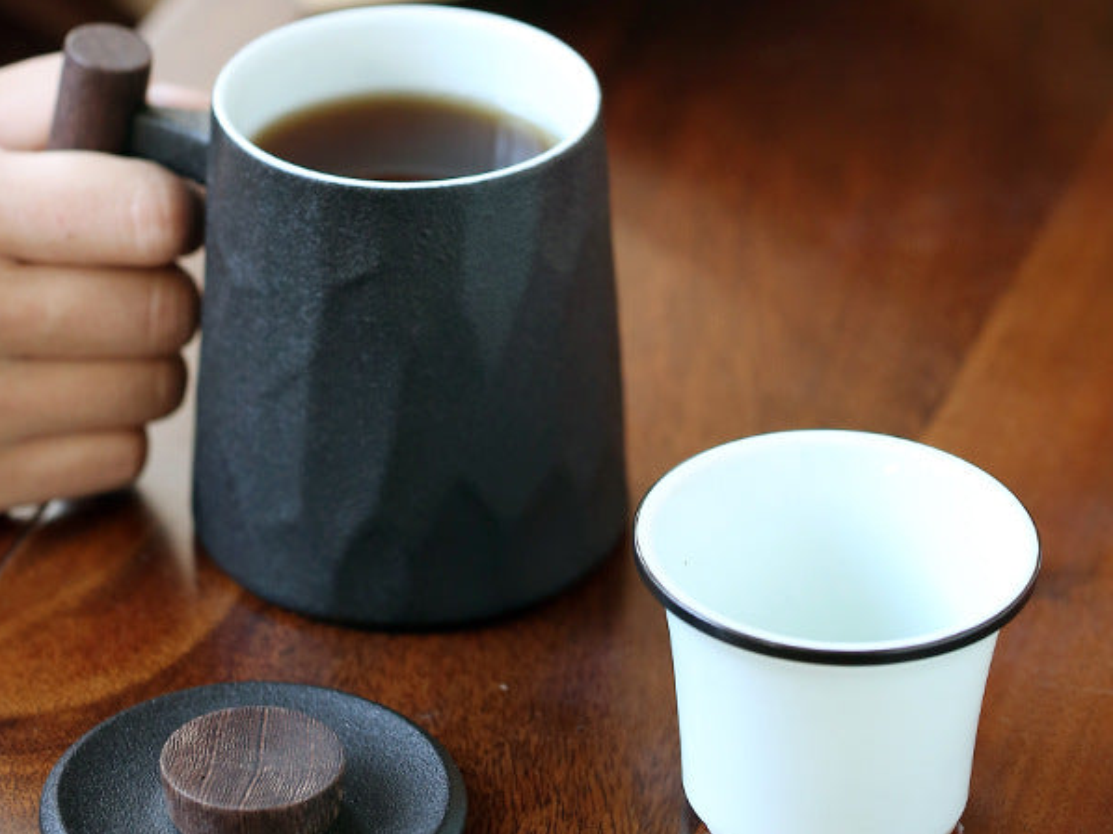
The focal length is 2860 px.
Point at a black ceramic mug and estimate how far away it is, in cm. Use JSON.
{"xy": [402, 324], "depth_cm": 58.4}
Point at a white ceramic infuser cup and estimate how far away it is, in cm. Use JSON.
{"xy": [831, 635], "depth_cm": 58.2}
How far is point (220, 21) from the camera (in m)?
0.849
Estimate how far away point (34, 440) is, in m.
0.657
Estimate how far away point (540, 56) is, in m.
0.636
